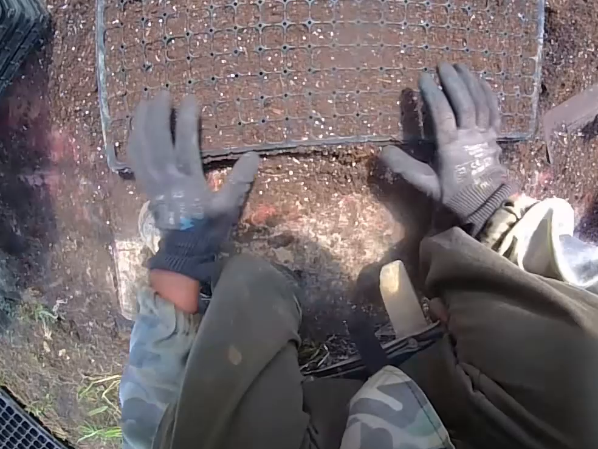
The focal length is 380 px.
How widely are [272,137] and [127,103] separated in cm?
17.3

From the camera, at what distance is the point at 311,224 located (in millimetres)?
496

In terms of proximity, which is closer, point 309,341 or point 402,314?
point 402,314

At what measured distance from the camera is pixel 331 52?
0.36m

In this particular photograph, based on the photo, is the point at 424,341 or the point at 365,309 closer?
the point at 424,341

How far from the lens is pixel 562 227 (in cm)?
31.9

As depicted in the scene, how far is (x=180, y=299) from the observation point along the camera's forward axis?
35.3cm

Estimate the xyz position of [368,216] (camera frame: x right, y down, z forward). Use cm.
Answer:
(9.3, -1.0, 49.5)

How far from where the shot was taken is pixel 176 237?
1.168 feet

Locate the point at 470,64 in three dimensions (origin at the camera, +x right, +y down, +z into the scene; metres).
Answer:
(0.187, -0.186, 0.367)

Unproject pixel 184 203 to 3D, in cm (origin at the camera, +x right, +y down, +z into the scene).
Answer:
(-11.1, -2.0, 34.7)

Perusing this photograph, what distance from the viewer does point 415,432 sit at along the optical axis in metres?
0.20

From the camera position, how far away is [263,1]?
337 mm

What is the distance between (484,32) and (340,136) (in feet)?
0.69

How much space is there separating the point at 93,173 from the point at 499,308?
48.9cm

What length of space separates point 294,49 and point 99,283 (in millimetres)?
437

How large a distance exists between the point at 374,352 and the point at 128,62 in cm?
41.6

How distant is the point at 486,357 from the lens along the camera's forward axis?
0.704ft

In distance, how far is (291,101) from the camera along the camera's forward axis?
1.263ft

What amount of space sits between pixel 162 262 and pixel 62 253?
0.27 m
